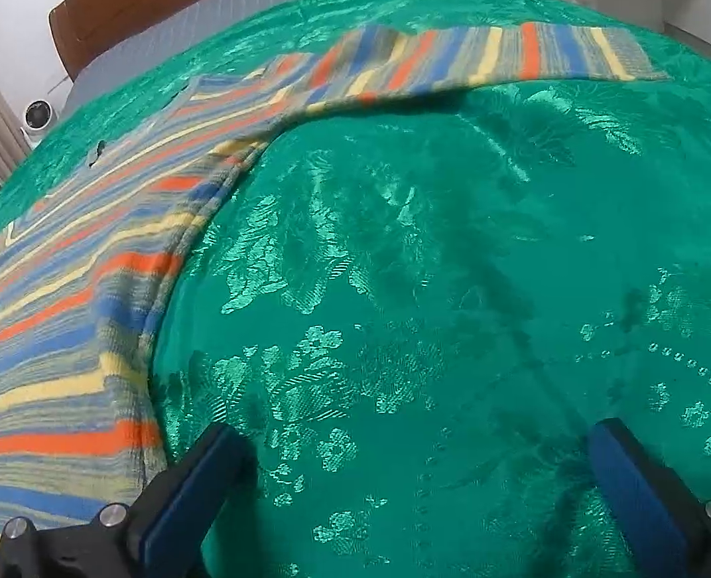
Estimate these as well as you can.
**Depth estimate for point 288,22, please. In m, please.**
Close to 0.579 m.

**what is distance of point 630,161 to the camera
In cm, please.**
Around 12.9 cm.

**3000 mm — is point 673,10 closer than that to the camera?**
Yes.

